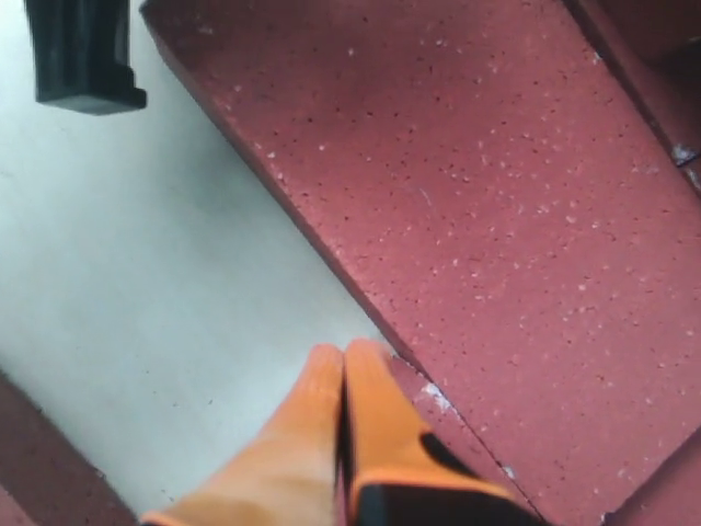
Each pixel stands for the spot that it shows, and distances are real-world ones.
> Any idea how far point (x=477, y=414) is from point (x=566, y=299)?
approx. 2.0 inches
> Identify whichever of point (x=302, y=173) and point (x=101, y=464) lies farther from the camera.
point (x=101, y=464)
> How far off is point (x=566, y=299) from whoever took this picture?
approx. 7.4 inches
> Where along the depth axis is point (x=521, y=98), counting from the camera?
approx. 7.3 inches
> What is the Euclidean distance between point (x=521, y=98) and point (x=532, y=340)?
approx. 3.3 inches
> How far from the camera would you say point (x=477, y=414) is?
approx. 7.2 inches
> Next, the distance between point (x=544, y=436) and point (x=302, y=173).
approx. 4.8 inches
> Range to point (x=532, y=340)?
approx. 7.4 inches
